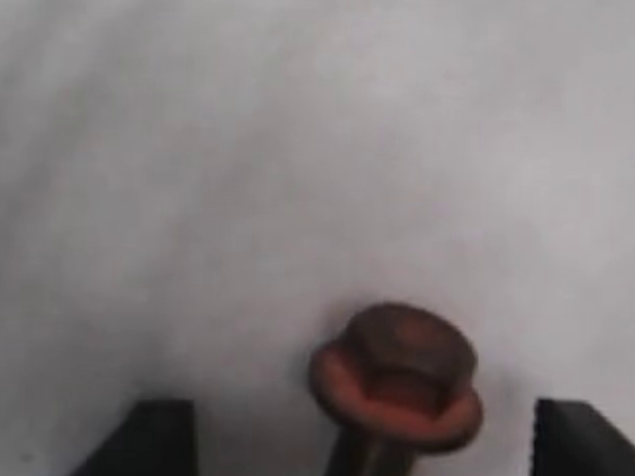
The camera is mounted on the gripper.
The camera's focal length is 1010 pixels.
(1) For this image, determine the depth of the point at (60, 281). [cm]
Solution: 11.0
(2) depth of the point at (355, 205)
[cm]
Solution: 11.6
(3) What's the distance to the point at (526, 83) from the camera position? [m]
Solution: 0.116
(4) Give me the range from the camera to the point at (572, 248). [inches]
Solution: 5.0
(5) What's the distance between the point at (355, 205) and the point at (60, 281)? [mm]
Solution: 33
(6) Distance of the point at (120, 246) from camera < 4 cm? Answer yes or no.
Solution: no
